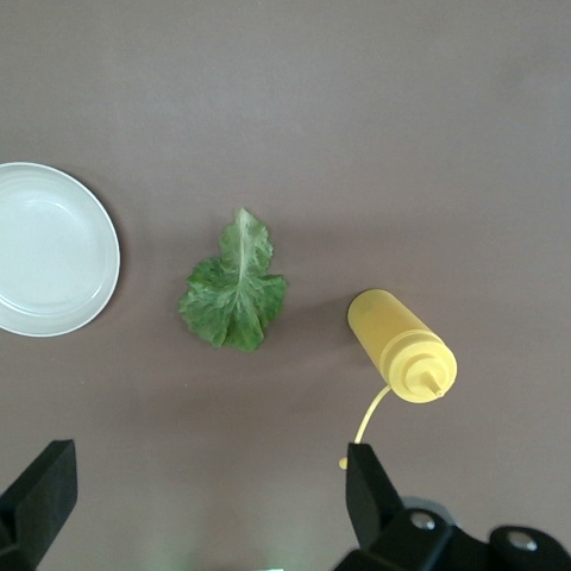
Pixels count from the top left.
A grasp on the lettuce leaf at x=232, y=300 requires a jaw opening of about 110 millimetres.
Of the lettuce leaf at x=232, y=300 and the yellow squeeze bottle at x=412, y=357, the more distant from the viewpoint is the lettuce leaf.
The range from the camera to the plate at x=31, y=246 is 529 millimetres.
